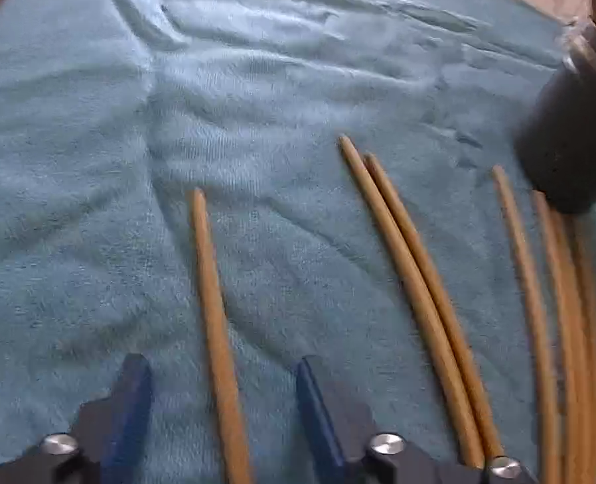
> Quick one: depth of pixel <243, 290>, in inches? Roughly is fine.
6 inches.
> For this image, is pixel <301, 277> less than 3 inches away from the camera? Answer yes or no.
No.
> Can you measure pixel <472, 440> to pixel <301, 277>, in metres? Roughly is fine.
0.09 metres.
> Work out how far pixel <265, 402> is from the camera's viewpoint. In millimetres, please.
124 millimetres.
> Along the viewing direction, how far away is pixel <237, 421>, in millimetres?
115 millimetres.
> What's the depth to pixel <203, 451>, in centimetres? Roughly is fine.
11 centimetres.
